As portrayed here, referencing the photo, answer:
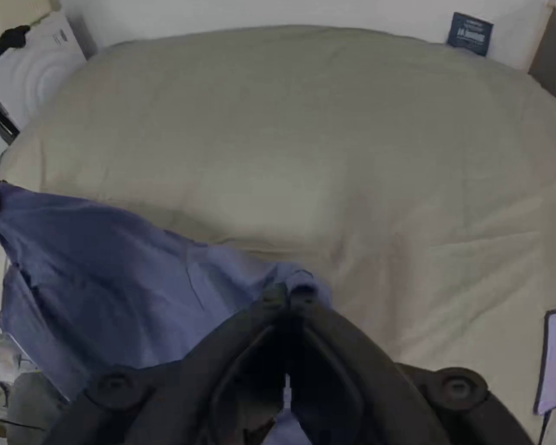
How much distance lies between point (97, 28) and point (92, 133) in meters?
1.05

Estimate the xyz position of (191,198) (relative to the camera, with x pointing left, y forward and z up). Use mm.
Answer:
(131, 360, 34)

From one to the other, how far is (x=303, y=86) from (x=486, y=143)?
0.40 metres

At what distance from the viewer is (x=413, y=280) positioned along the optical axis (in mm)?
273

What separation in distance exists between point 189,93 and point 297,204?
0.40 m

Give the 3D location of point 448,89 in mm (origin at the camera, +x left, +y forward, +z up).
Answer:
(-403, 423, 297)

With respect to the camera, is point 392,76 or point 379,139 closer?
point 379,139

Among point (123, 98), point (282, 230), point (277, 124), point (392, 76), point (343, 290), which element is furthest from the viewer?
point (123, 98)

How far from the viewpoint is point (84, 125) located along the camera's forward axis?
50.7 cm

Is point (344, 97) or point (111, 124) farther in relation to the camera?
point (111, 124)

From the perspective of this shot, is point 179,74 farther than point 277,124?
Yes

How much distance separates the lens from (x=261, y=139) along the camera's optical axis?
0.40 meters

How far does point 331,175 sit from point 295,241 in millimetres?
114

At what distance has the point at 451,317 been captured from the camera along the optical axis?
0.797 feet

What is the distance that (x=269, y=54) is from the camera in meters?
0.56

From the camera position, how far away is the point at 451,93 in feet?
1.36

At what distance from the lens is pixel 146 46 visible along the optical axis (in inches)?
29.67

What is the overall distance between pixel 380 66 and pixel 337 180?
15.28 inches

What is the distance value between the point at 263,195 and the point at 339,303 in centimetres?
17.8

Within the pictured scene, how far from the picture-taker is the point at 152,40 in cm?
78.8

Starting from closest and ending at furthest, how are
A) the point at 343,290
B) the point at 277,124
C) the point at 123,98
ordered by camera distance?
1. the point at 343,290
2. the point at 277,124
3. the point at 123,98

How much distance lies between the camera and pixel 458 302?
24.8cm

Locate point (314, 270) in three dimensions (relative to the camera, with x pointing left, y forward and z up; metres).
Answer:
(-0.044, 0.297, -0.059)
